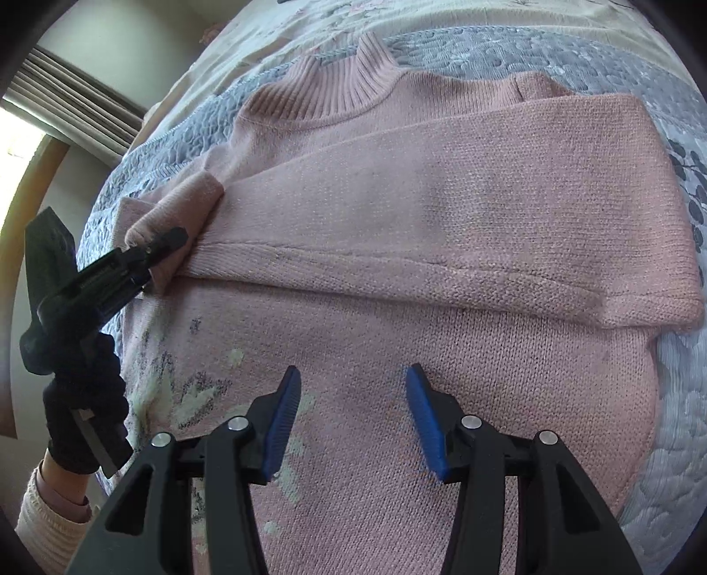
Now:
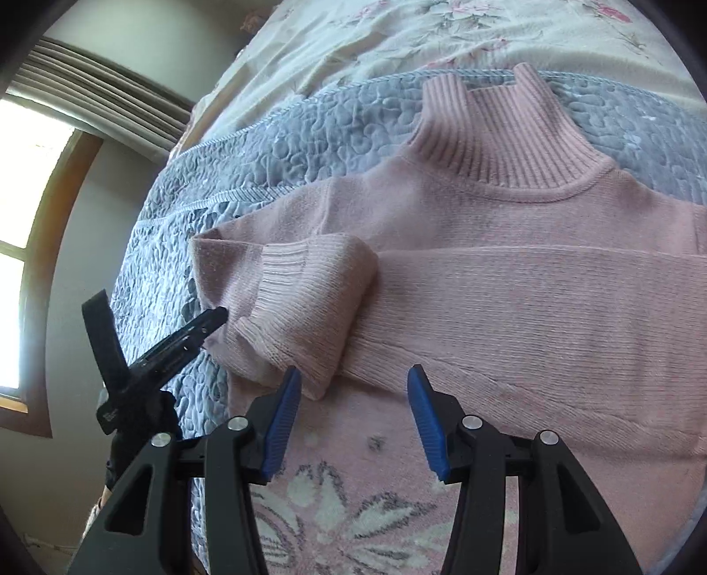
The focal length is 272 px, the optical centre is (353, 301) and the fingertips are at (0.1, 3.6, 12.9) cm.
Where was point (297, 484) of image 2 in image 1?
[149, 379]
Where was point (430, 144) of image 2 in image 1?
[258, 102]
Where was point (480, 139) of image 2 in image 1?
[304, 91]
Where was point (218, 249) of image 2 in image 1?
[130, 205]
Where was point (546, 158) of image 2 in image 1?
[358, 89]
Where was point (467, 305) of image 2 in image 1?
[267, 201]
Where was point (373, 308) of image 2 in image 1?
[212, 223]
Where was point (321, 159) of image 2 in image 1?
[211, 138]
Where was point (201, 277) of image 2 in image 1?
[121, 234]
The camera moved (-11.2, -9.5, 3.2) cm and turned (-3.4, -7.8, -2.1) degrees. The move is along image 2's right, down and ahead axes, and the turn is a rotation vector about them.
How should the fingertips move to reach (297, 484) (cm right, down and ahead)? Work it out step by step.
Same point in image 1: (149, 379)
Lens distortion: too large to triangulate
Depth ≈ 18.0 cm
Right of the camera ≈ -4.6 cm
Down from the camera ≈ 14.8 cm
From the fingertips = (right, down, depth) − fingertips = (-4.6, 14.8, 18.0) − (0.1, 3.6, 12.9) = (-4.7, 11.2, 5.1) cm
Would closing now pinch that exact spot? no
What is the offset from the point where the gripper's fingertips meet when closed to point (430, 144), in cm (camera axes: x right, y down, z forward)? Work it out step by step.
Same point in image 1: (258, 102)
Lens distortion: too large to triangulate
Depth ≈ 16.5 cm
Right of the camera ≈ 5.5 cm
Down from the camera ≈ -11.2 cm
From the fingertips = (right, down, depth) − fingertips = (5.5, -11.2, 16.5) − (0.1, 3.6, 12.9) = (5.4, -14.8, 3.6) cm
Would closing now pinch that exact spot? no
